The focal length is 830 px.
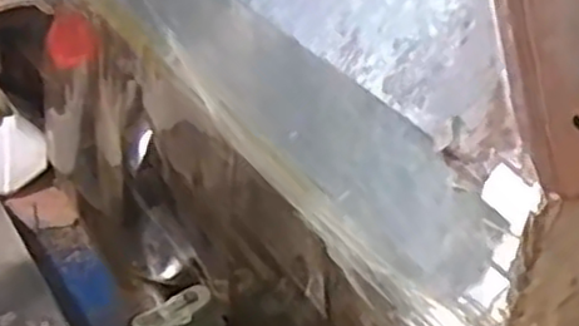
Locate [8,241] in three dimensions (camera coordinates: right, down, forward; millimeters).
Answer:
(-378, 105, 1113)

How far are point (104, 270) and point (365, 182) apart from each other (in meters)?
0.599

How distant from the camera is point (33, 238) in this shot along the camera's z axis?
1118 mm

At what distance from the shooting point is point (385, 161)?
55.0cm

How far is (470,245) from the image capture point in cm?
50.5

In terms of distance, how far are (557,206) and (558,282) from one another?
0.229ft

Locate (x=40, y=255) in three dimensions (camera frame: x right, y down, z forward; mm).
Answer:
(-335, 124, 1116)

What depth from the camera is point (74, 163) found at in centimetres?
111.5

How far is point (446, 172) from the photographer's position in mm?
493

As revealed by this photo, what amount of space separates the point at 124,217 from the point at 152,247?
2.56 inches

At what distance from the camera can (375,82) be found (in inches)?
21.19

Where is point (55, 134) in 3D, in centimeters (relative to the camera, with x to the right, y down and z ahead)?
(-31.4, -3.8, 110.8)

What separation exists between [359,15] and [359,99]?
56 mm

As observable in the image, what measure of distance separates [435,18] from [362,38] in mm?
59

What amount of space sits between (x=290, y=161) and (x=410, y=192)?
0.141 metres

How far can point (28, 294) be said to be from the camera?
1134mm

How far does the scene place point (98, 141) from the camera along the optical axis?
3.430 feet

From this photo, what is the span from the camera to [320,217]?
62.6cm
